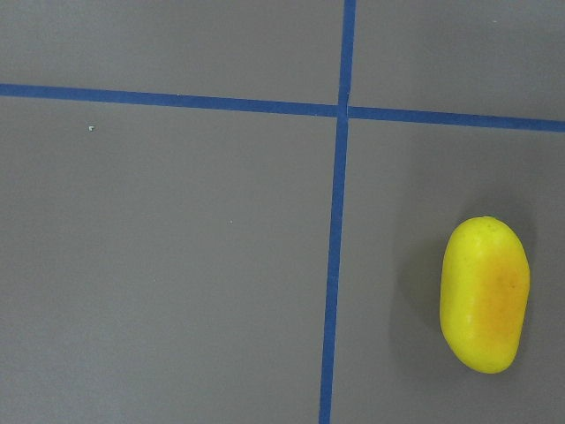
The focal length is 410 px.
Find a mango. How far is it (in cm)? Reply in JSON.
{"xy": [485, 294], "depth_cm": 29.3}
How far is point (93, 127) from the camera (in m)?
0.340
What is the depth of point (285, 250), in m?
0.347
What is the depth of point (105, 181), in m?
0.342
